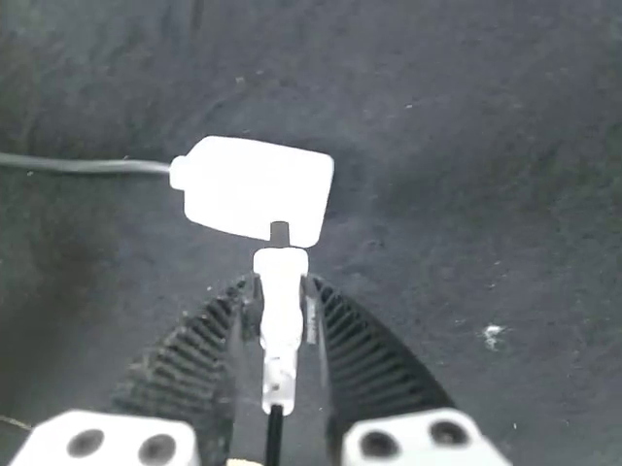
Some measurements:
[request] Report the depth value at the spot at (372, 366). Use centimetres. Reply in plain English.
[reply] That's 9.3cm.
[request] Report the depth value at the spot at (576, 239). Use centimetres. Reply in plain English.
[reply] That's 17.3cm.
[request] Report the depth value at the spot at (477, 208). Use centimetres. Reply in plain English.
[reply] That's 16.9cm.
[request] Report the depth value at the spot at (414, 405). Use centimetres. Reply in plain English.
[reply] That's 8.3cm.
